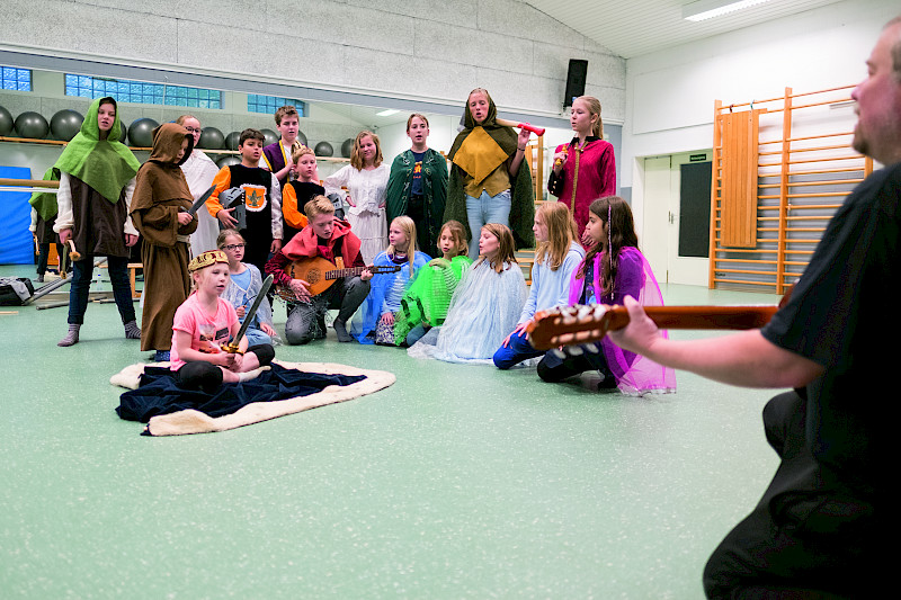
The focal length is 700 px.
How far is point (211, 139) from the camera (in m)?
9.230
